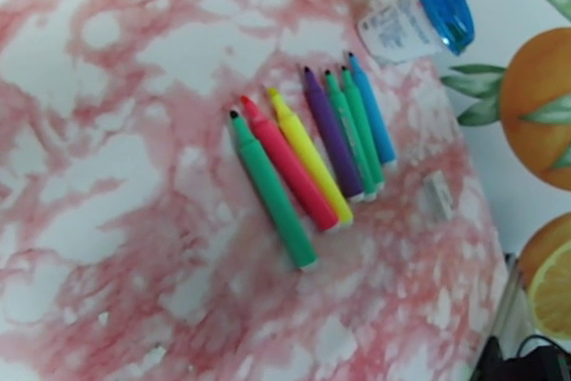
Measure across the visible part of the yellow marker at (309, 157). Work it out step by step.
Physical size ~ 12.2 cm
Edges: (268, 88), (349, 223)
Size in the image = sqrt((349 - 268)**2 + (223 - 88)**2) = 157 px
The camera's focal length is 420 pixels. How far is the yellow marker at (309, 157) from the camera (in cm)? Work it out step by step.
Depth = focal length * physical size / size in the image = 420 * 12.2 / 157 = 32.6 cm
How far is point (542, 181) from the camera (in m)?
0.626
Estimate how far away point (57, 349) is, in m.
0.167
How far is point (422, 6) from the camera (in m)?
0.369
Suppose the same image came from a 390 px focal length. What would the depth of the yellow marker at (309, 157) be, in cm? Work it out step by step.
Depth = focal length * physical size / size in the image = 390 * 12.2 / 157 = 30.3 cm
